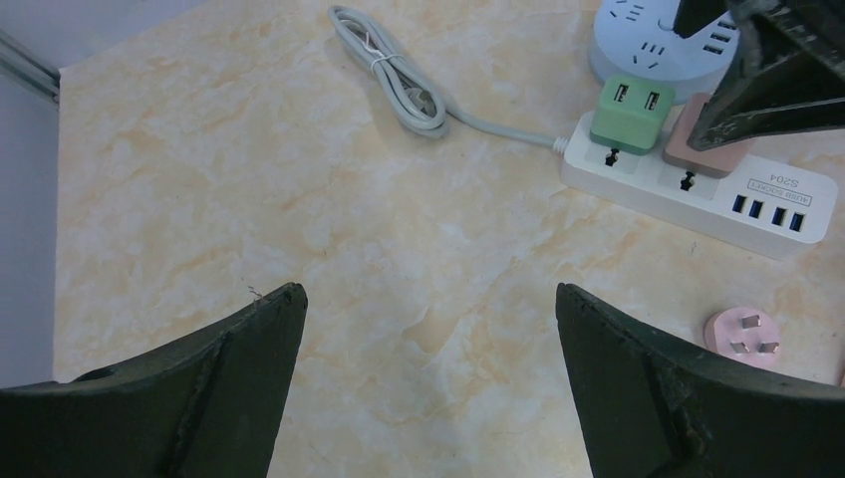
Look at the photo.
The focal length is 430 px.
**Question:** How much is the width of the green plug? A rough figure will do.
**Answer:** 38 mm

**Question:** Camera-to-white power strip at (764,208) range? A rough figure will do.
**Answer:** 260 mm

